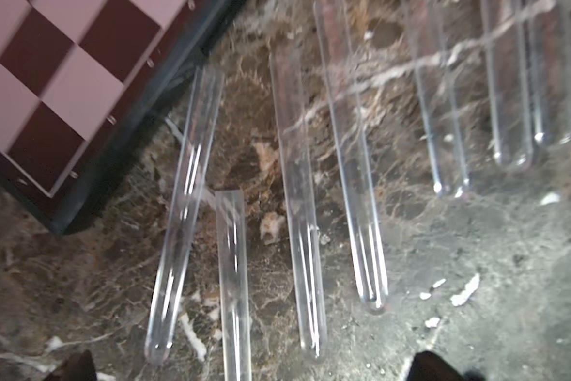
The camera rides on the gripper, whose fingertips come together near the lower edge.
Operator: What move in the plane perpendicular to the gripper's axis makes the tool tip face the chessboard @ (51, 14) head-on in inches?
Robot: left 3.8, up 3.3
Operator: What's the forward offset of the chessboard @ (51, 14) from the fingertips along the tool axis in inches?
Robot: 4.6
Operator: fingers to the test tubes @ (298, 202) how far
(Unit: inches)
Robot: 3.7
